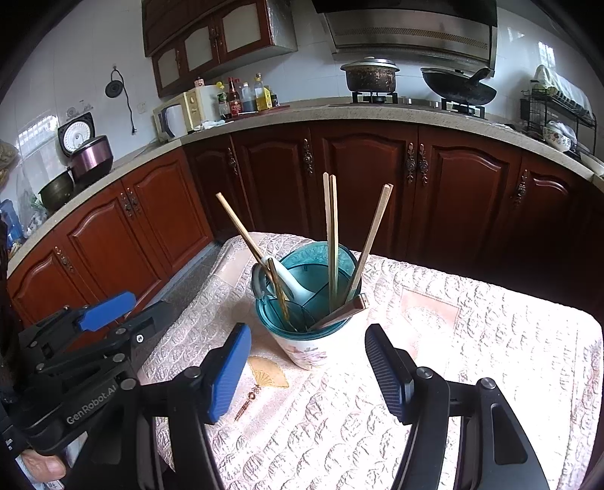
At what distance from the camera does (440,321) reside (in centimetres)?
31.0

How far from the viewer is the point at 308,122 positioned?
2.473 ft

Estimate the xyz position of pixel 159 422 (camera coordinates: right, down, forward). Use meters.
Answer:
(-0.222, 0.237, 0.237)

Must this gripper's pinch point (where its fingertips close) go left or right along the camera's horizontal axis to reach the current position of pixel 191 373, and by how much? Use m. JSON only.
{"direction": "left", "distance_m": 0.048}

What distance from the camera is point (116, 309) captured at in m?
0.14

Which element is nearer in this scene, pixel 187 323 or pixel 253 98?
pixel 187 323

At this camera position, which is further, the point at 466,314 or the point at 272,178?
the point at 272,178

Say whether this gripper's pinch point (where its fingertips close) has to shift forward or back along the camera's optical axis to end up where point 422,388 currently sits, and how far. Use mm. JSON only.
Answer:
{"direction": "back", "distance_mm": 59}

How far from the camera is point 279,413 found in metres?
0.26

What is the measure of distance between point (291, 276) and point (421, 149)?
68.1 centimetres

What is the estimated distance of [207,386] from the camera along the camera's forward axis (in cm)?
7.4

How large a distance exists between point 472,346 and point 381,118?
705 millimetres

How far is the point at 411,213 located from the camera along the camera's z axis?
820 mm

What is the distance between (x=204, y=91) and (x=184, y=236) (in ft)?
3.06

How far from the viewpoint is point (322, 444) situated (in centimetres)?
21.9

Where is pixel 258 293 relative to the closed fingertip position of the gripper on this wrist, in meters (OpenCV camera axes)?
(-0.054, -0.006, 0.126)

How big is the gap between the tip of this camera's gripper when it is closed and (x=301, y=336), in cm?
10.3

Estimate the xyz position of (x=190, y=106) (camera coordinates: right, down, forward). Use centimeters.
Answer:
(-71.8, -99.5, 105.5)

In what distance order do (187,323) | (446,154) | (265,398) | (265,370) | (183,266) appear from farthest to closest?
1. (183,266)
2. (446,154)
3. (187,323)
4. (265,370)
5. (265,398)

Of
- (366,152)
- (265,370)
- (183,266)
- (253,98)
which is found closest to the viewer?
(265,370)

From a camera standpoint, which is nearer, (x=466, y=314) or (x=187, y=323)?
(x=466, y=314)

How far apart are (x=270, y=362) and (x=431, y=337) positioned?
0.24m

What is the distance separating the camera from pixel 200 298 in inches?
16.52

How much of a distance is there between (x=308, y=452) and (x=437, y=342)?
9.36 inches

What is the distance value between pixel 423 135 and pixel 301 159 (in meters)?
0.49

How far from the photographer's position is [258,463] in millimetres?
202

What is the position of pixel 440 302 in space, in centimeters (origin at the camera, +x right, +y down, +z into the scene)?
(20.9, 5.6, 31.5)
